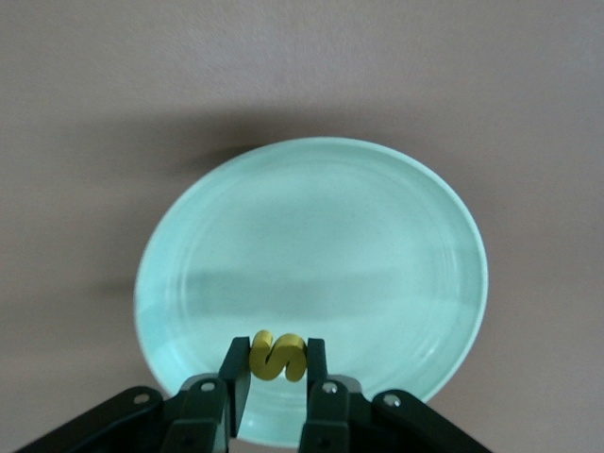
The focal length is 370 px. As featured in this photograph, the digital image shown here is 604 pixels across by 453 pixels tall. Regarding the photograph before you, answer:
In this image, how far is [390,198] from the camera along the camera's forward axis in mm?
207

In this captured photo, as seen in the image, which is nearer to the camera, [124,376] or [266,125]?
[266,125]

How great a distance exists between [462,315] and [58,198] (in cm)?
24.2

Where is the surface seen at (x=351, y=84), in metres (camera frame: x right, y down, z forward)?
(0.025, -0.076, 0.192)

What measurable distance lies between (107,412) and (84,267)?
0.435 ft

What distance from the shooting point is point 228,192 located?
193 mm

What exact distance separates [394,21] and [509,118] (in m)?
0.086

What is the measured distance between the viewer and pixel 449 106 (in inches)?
7.89

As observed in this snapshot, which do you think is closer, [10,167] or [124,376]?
[10,167]

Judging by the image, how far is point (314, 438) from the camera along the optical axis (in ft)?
0.290

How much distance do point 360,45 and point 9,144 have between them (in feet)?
0.612

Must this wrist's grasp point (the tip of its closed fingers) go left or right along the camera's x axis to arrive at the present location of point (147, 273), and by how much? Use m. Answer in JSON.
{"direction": "left", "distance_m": 0.070}

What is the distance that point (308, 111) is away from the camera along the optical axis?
194 millimetres

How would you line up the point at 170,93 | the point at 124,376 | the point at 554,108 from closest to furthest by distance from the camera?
the point at 170,93, the point at 554,108, the point at 124,376

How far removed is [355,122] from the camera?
0.651 ft

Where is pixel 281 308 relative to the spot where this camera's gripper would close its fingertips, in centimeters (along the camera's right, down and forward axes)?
(-0.3, -1.0, 6.2)

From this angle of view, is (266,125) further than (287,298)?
No

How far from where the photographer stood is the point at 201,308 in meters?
0.218

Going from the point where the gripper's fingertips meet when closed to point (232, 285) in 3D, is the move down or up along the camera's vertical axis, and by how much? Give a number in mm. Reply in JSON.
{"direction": "up", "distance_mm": 26}

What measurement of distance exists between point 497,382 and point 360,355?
11.6 centimetres

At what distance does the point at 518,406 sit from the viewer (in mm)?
281

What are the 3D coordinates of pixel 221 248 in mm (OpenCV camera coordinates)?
(-47, 12, 208)

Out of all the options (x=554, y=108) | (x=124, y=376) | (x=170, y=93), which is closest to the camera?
(x=170, y=93)

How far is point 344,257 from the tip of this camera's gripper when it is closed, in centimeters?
7.8

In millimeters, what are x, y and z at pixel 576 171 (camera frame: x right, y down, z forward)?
(166, -35, 220)

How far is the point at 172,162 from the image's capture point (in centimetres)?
19.6

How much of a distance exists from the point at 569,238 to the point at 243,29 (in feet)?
0.770
